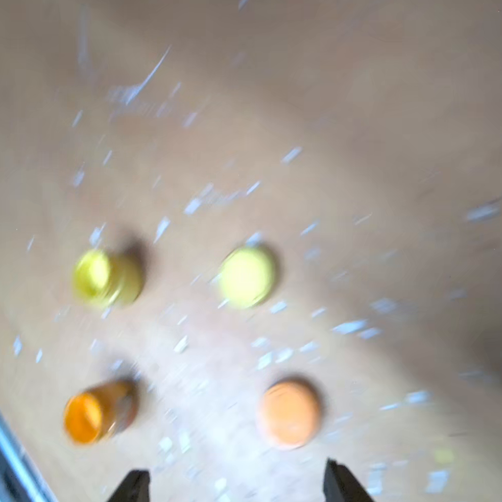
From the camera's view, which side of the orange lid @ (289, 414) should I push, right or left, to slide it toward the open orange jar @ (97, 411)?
Right

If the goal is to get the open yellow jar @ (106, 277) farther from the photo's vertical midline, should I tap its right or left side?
Right

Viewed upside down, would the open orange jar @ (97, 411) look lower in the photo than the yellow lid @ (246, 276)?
No

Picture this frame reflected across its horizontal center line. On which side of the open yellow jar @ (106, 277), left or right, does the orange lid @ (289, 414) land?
Right

